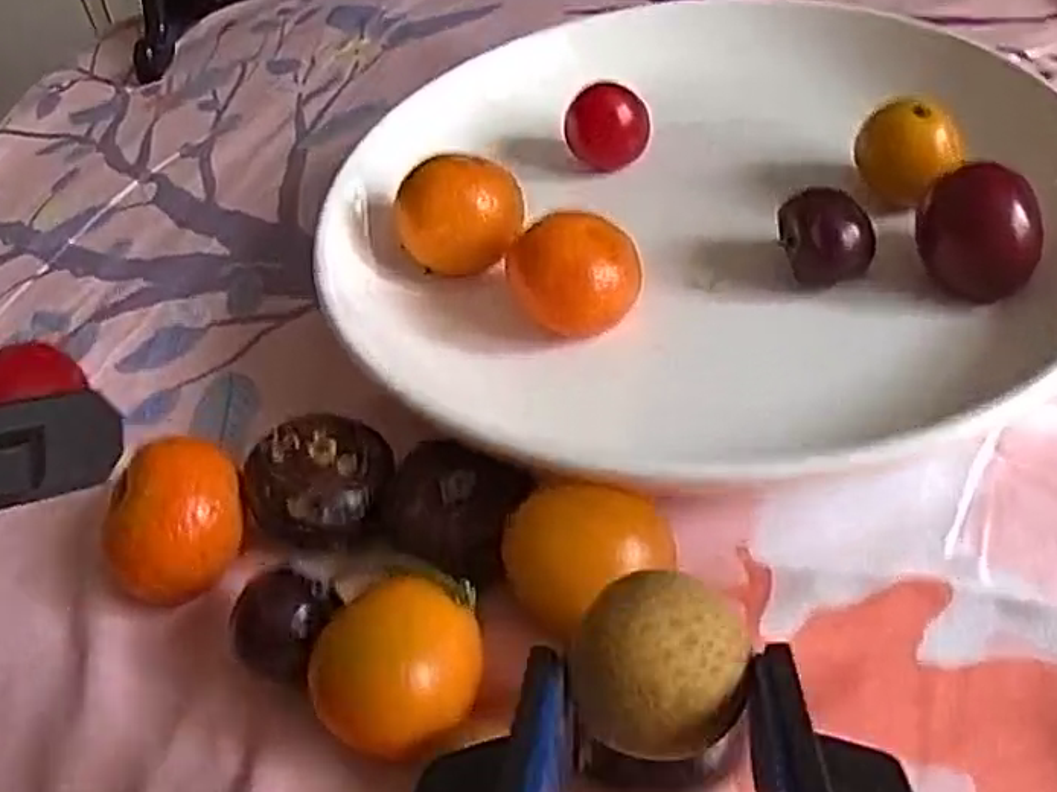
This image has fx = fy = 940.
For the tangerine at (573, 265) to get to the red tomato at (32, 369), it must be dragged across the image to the left.
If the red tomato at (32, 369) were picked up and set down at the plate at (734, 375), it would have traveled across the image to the right.
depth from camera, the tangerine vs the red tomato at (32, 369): farther
